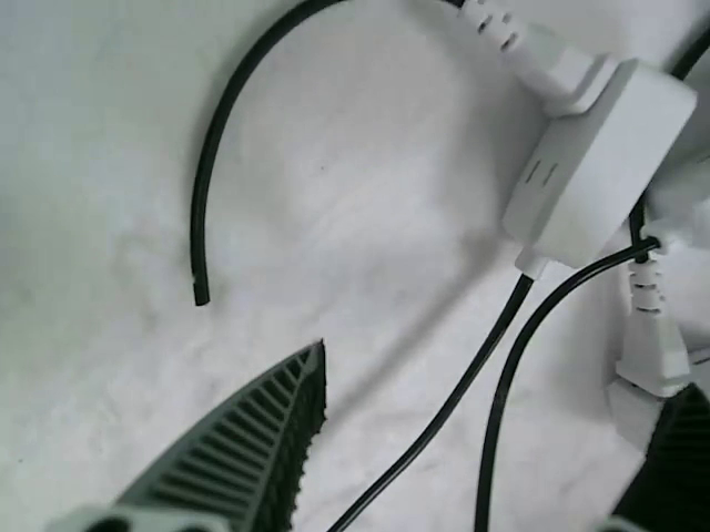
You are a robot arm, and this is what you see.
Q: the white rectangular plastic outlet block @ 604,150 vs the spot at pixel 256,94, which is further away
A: The spot at pixel 256,94.
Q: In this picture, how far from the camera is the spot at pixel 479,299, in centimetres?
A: 16.4 centimetres.
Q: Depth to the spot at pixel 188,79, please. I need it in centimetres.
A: 14.6 centimetres.
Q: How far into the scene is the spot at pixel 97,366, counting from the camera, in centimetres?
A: 15.7 centimetres.
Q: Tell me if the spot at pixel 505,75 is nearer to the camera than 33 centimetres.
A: Yes.
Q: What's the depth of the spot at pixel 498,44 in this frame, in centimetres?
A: 13.5 centimetres.
